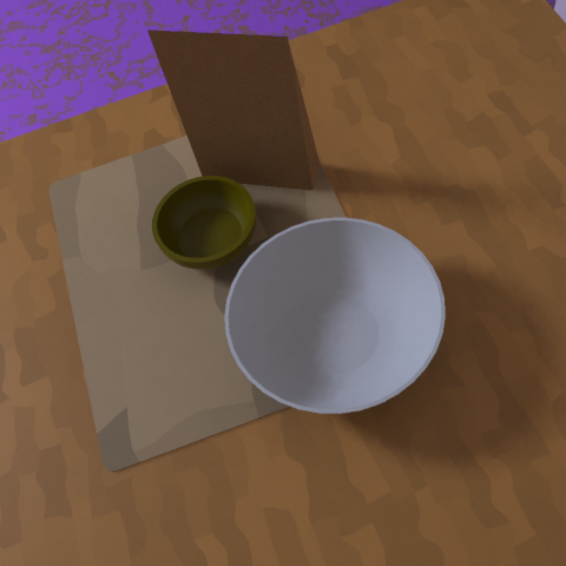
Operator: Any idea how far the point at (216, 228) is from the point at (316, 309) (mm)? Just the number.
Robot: 131
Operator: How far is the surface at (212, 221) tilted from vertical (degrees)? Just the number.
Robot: 90
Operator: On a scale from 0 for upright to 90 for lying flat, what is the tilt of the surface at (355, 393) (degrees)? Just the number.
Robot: 51
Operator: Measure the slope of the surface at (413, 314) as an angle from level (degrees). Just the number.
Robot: 44
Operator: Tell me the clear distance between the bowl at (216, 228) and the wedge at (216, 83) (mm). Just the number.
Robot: 20
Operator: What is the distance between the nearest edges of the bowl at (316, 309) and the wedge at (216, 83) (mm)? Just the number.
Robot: 72
